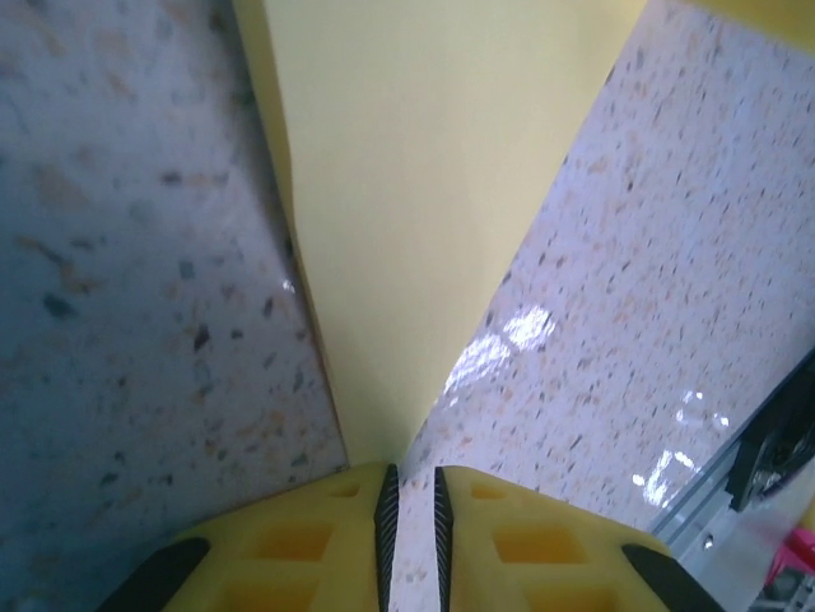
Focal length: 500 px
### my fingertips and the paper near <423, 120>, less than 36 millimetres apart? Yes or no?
no

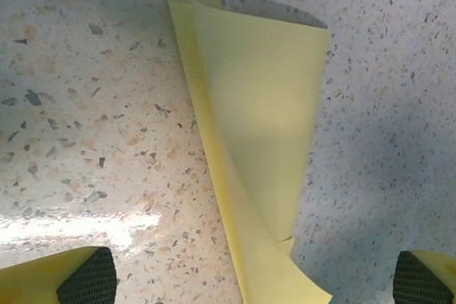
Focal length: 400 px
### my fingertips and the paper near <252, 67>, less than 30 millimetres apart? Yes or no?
no

